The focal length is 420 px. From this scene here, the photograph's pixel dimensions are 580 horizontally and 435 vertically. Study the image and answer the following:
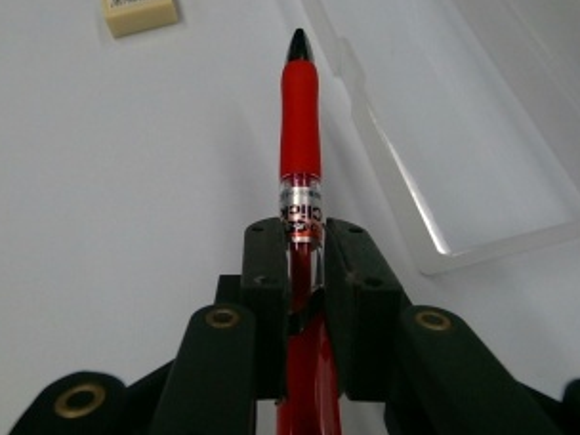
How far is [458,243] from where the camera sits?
0.149 m

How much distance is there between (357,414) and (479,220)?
8.1cm

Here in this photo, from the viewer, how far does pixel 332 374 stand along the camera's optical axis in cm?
8.3

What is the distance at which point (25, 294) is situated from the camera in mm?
140

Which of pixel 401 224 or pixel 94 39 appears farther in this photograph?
pixel 94 39

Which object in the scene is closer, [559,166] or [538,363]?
[538,363]

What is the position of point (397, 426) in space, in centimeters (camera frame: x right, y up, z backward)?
(1.7, -3.4, -6.7)

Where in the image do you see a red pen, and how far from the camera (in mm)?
[298,126], 97 mm

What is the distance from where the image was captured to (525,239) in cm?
15.0

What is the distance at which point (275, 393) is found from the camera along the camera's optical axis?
0.237 ft

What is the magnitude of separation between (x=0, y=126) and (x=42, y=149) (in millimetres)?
26

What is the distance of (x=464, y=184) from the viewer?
0.159m

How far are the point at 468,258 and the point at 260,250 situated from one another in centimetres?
9.4

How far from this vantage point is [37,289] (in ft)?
0.463

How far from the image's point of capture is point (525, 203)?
15.6 cm

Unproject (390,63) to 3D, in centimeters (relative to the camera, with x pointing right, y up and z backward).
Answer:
(4.3, 6.7, -18.4)

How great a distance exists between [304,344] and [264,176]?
0.088m

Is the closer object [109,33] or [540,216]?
[540,216]
